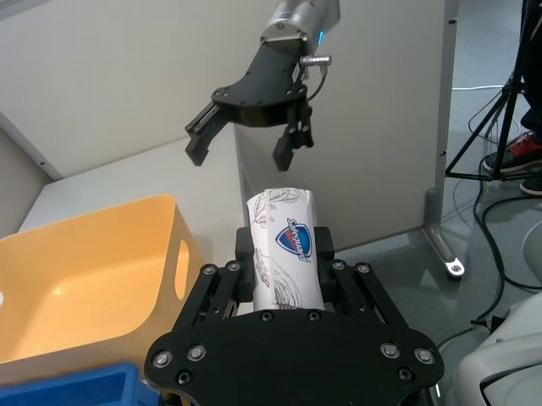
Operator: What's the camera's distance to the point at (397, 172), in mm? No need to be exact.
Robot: 1109 mm
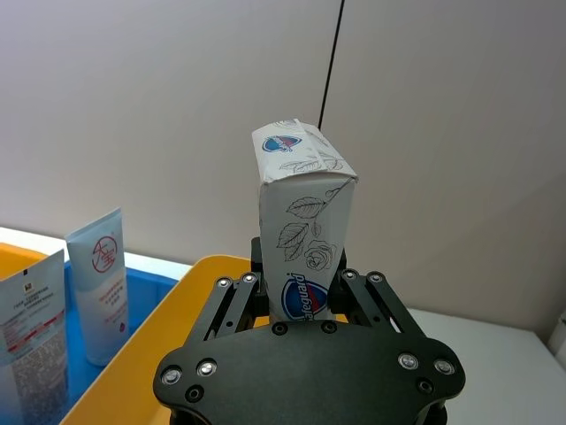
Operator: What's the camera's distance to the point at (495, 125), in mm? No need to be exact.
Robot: 459 mm
